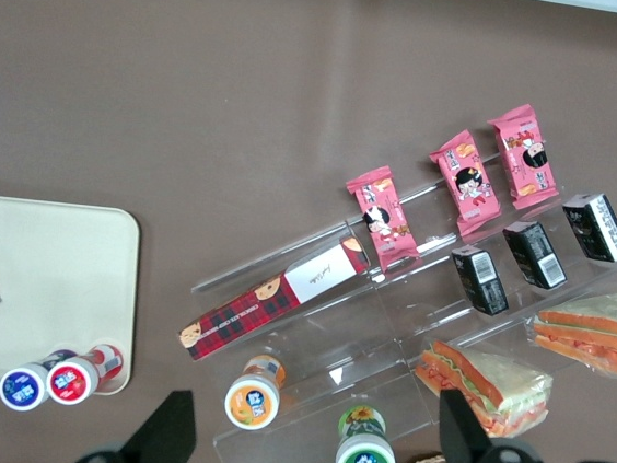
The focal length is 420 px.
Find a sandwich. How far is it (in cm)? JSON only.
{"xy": [507, 393], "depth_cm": 36.0}
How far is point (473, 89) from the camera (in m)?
0.581
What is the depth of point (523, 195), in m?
0.531
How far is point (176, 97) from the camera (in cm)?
57.8
